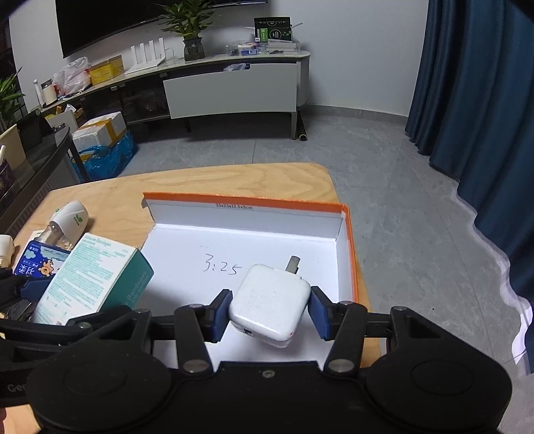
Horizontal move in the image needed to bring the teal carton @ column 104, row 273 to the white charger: right.
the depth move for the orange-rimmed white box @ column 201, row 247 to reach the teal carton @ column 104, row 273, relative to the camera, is closer
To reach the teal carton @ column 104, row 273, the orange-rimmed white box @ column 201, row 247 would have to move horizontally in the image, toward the left.
